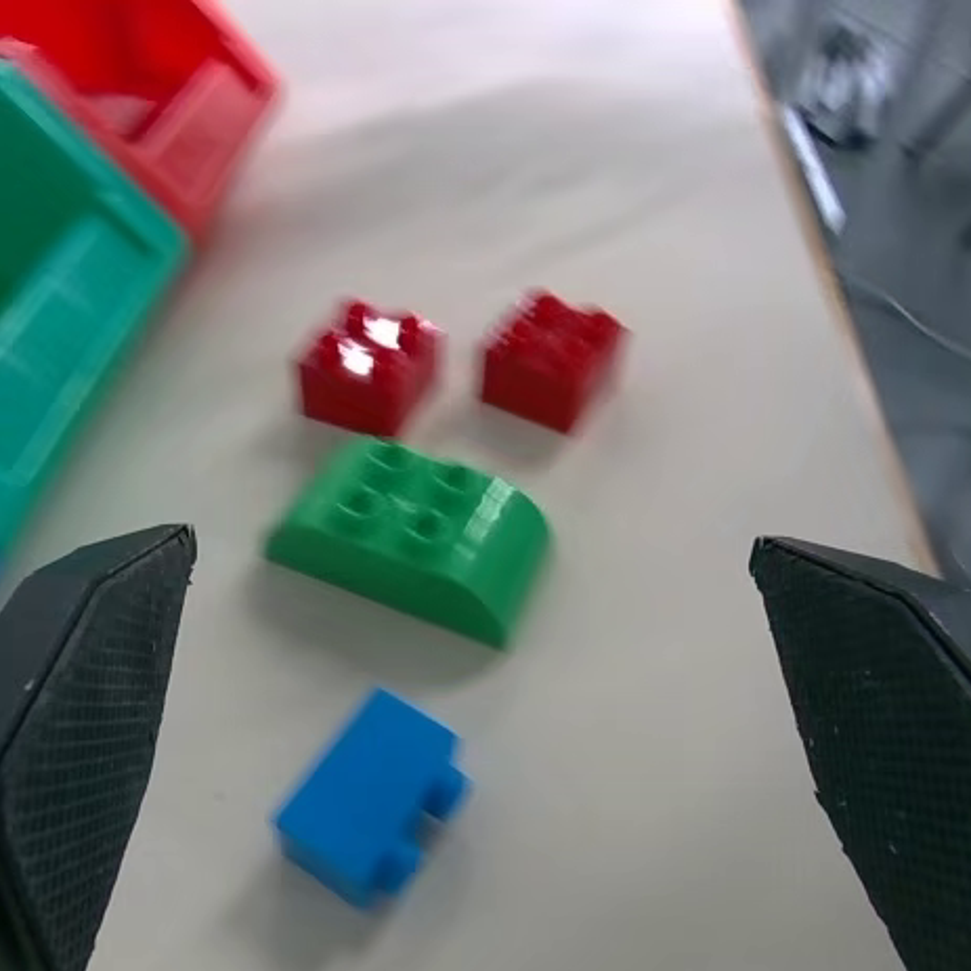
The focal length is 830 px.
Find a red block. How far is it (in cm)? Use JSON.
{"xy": [552, 351], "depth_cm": 21.8}
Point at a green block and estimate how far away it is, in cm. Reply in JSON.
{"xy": [426, 535], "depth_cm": 18.4}
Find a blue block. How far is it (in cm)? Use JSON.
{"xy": [353, 823], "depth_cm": 14.0}
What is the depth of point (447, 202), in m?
0.315
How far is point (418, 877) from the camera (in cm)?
14.6
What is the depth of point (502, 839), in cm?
14.9
